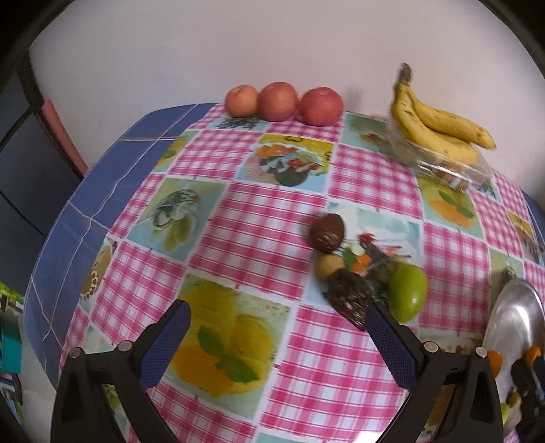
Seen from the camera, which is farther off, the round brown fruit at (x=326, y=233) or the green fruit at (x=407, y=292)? The farther one is the round brown fruit.
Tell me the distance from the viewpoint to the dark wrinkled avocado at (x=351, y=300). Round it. That's 15 cm.
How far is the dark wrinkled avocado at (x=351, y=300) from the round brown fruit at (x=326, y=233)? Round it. About 6 cm.
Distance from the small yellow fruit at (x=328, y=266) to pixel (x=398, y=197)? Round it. Looks like 14 cm.
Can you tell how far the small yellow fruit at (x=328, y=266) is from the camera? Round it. I'd estimate 18 cm.
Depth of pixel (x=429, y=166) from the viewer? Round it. Maybe 22 cm.
